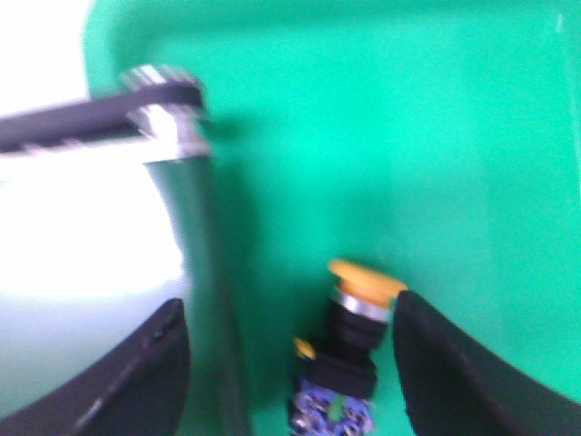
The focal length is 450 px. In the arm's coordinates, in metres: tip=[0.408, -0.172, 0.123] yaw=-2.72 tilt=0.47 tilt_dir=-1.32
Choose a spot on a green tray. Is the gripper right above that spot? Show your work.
Green tray: pixel (396, 136)
Going straight down, the gripper lands at: (278, 293)
Error right in the picture: about 0.065 m
Error up in the picture: about 0.082 m
Picture right, in the arm's axes = (cos(yaw), sin(yaw)) = (cos(-2.72), sin(-2.72)) = (-0.912, -0.409)
Picture up, in the arm's axes = (-sin(yaw), cos(yaw)) = (0.409, -0.912)
Move = error right * picture right + error up * picture up = 0.065 * (-0.912, -0.409) + 0.082 * (0.409, -0.912) = (-0.026, -0.101) m
New position = tip + move = (0.408, -0.172) + (-0.026, -0.101) = (0.382, -0.273) m
Distance to move = sqrt((-0.026)^2 + (-0.101)^2) = 0.104 m
Lined up (within 0.02 m)? 0.104 >= 0.02, so no
